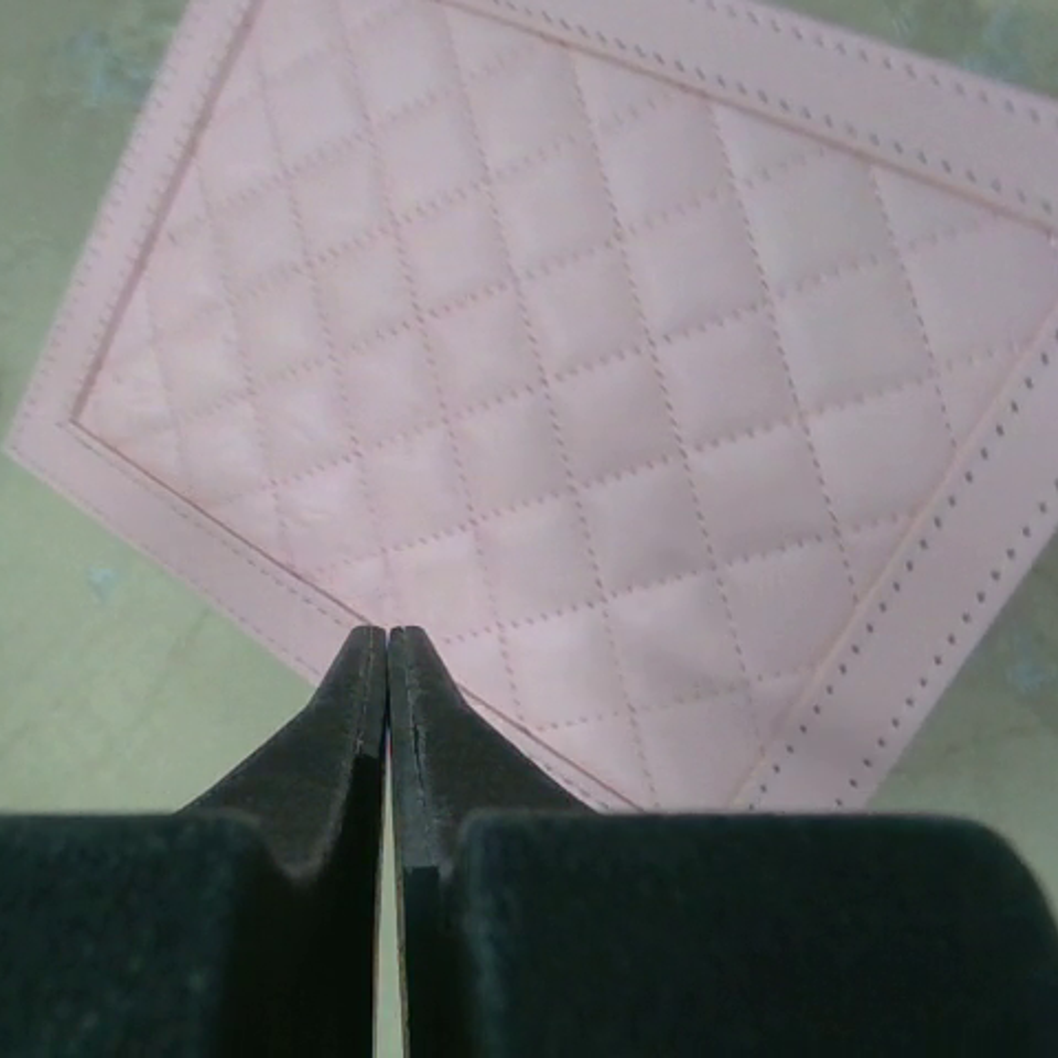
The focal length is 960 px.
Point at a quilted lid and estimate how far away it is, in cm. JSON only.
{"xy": [635, 375], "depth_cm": 19.8}
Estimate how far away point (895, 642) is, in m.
0.179
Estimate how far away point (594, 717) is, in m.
0.204
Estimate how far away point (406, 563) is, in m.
0.223
